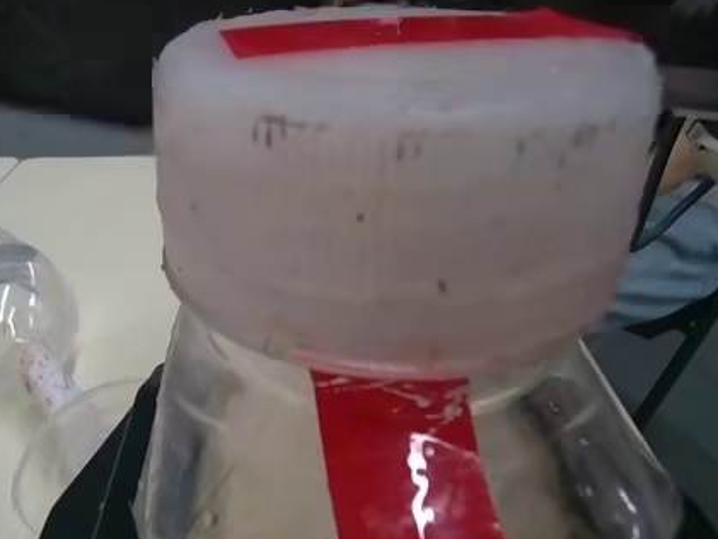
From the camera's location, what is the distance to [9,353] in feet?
0.902

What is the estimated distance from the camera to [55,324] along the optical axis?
0.295 meters

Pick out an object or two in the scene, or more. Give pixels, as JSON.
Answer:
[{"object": "wine glass", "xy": [14, 321]}]

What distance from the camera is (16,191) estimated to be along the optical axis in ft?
1.694

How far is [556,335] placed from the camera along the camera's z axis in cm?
6.4

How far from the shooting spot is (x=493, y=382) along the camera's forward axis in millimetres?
63

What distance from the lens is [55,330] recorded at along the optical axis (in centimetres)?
29.4

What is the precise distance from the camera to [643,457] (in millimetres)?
68

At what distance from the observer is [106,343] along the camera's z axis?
0.342 metres
